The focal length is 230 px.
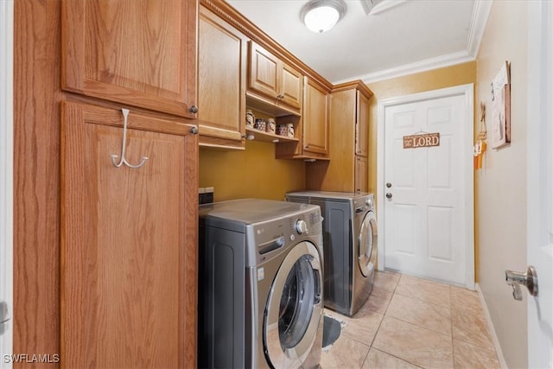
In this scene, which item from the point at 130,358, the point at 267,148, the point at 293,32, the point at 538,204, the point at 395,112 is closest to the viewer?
the point at 538,204

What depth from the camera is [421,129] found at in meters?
2.67

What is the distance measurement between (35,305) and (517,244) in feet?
6.21

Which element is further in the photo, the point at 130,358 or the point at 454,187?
the point at 454,187

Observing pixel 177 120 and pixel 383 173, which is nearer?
pixel 177 120

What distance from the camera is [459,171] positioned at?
2479 mm

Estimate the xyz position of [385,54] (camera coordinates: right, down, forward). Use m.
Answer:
(1.11, -1.32, 2.36)

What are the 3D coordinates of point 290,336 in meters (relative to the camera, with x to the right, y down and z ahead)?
(0.08, 0.86, 1.31)

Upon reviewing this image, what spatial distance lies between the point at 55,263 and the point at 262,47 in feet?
5.68

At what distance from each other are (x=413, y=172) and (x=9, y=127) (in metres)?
3.11

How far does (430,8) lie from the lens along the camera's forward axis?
1.71 metres

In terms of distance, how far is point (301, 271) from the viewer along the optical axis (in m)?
1.42

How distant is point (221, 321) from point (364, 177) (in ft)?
7.76

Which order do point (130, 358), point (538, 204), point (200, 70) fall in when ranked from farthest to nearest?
point (200, 70) > point (130, 358) > point (538, 204)

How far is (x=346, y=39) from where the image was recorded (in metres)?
2.06

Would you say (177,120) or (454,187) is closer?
(177,120)

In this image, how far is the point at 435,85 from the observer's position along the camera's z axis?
255cm

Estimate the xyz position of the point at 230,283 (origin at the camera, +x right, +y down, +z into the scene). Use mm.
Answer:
(-211, 451, 1066)

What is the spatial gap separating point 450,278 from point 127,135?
322 centimetres

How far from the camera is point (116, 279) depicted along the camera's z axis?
75cm

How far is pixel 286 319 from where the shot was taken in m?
1.37

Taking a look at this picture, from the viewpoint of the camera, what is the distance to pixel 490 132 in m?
1.69

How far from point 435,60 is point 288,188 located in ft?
6.87
